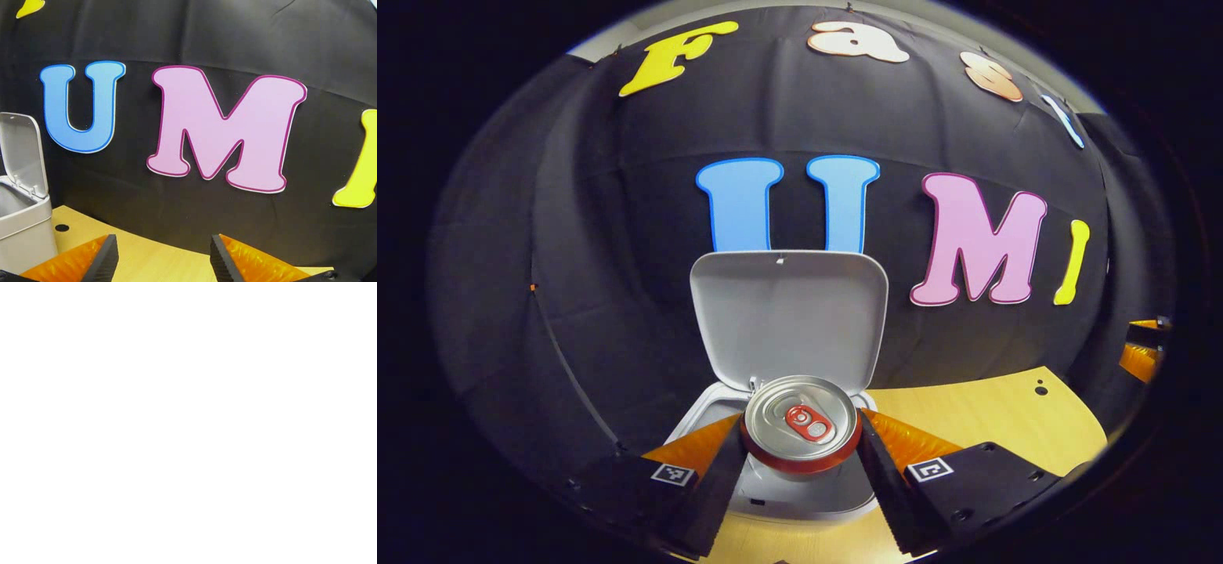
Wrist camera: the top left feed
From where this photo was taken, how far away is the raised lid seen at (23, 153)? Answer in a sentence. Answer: I'd say 40.4 centimetres.
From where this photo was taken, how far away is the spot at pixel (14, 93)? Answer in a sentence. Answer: I'd say 70.9 centimetres.
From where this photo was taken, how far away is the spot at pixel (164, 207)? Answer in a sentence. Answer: I'd say 64.2 centimetres.
